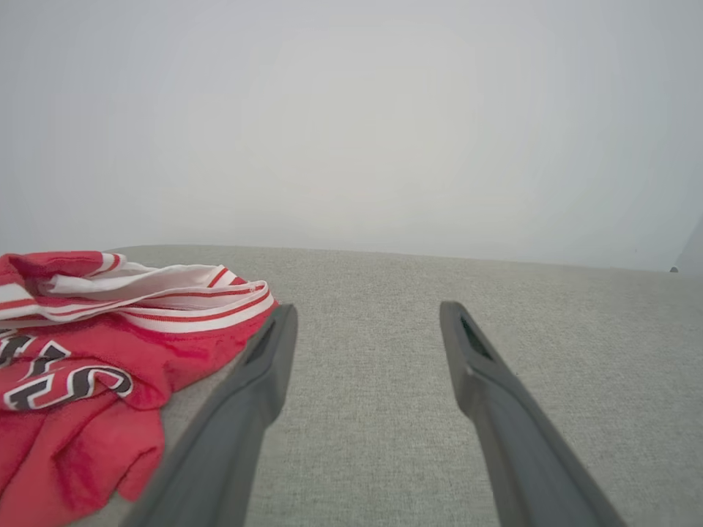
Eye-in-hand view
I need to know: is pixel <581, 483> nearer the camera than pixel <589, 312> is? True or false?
true
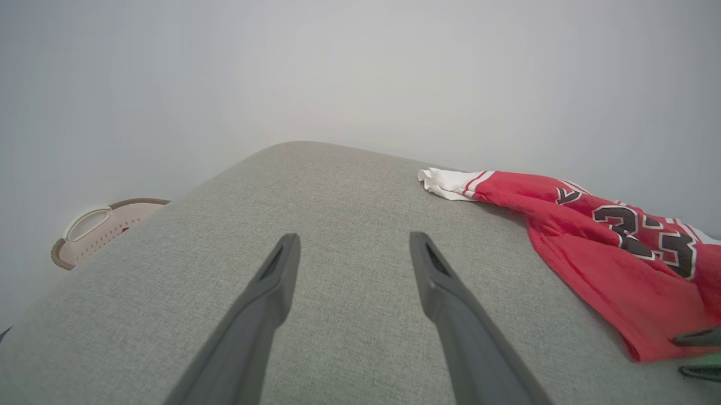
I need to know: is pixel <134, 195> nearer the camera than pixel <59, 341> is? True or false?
false
